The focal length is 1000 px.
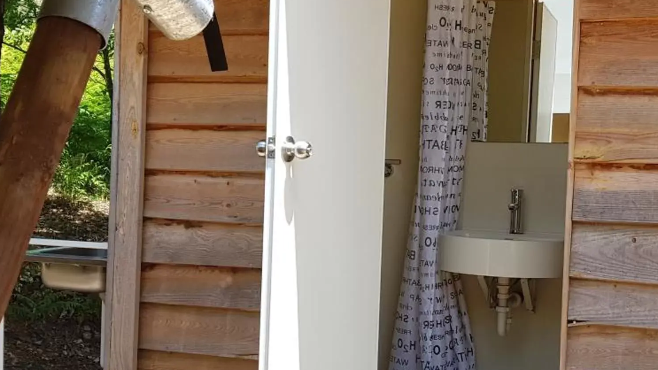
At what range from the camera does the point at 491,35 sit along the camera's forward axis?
4393 mm

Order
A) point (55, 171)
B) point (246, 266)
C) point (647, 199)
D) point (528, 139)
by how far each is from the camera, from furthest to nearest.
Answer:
1. point (528, 139)
2. point (246, 266)
3. point (647, 199)
4. point (55, 171)

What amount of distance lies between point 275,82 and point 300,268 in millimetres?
532

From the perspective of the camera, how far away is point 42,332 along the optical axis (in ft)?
19.8

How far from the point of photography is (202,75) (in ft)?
11.4

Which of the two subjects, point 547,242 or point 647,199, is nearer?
point 647,199

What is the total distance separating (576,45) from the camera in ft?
9.36

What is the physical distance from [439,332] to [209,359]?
1.10 metres

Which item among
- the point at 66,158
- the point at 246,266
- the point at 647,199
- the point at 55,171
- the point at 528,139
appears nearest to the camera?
the point at 55,171

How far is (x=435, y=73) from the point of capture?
4.03 meters

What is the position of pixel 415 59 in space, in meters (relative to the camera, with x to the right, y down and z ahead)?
(0.39, -0.56, 4.49)

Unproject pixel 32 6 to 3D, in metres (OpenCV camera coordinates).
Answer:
(-2.17, -1.31, 7.76)

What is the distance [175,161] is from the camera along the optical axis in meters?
3.51

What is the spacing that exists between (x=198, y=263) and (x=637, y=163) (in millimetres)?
1509

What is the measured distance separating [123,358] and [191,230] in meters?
0.51

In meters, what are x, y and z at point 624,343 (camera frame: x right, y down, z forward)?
(0.85, 0.46, 2.79)

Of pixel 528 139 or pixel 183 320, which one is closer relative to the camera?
pixel 183 320

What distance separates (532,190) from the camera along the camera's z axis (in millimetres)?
4258

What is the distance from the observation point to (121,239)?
3533mm

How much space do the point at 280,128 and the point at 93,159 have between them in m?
5.12

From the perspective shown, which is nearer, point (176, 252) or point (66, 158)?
point (176, 252)

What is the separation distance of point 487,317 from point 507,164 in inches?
27.8

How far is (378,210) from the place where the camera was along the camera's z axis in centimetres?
335
